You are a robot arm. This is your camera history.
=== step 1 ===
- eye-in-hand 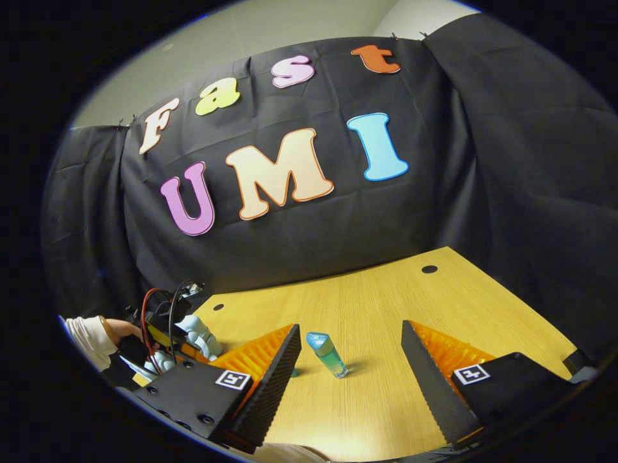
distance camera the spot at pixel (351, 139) 66.5cm.
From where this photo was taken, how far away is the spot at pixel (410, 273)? 61.7cm.
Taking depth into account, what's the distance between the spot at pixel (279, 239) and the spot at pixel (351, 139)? 48.8cm.
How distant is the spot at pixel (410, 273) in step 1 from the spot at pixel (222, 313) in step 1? 73.8cm.
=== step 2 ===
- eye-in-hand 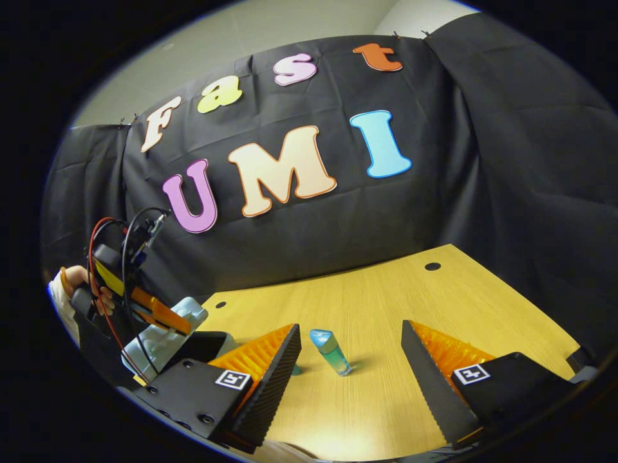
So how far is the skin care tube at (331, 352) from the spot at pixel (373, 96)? 90.0cm.
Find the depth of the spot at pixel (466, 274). 47.0cm.
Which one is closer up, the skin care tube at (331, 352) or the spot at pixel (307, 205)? The skin care tube at (331, 352).
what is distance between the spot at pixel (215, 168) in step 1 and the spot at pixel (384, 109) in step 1 69.8cm.
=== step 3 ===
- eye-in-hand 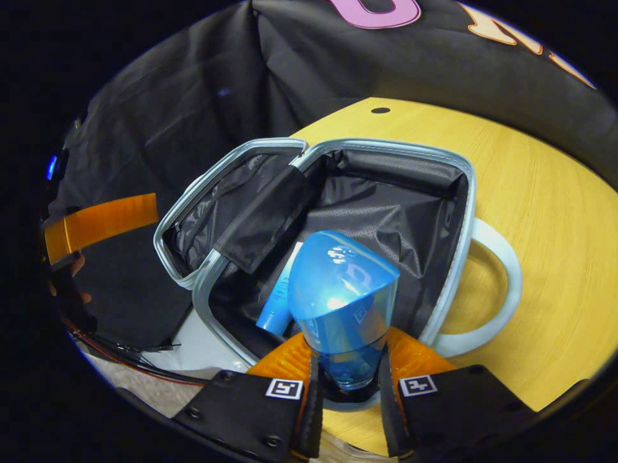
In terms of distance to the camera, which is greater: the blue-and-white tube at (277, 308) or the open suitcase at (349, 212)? The open suitcase.
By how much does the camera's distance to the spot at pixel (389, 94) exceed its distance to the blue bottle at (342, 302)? 42.4cm.
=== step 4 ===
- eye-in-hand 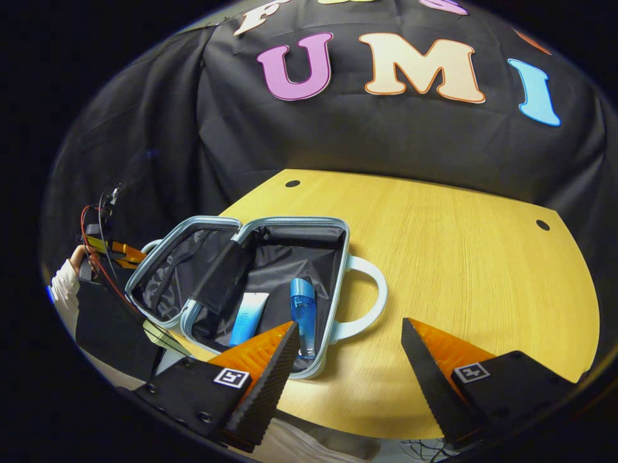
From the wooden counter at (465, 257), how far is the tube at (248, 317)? 42.6cm.
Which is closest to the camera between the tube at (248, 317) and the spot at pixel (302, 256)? The tube at (248, 317).
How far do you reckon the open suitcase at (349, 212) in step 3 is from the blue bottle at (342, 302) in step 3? 20.9cm.
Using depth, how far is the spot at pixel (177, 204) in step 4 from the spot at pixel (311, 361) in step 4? 97.7cm.
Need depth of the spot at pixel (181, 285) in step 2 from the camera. 90.8cm.
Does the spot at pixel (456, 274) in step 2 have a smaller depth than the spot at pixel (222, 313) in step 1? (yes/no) Yes.
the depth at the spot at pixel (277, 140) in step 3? 36.2cm.
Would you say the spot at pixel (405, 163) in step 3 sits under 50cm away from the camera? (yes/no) Yes.
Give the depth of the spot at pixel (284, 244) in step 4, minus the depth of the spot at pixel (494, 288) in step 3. 29.4cm.
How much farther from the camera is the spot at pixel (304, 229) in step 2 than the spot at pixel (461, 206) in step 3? 59.2cm.
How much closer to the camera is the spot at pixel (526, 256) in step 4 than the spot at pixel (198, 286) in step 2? 62.7cm.
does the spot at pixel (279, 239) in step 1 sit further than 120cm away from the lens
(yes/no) No.
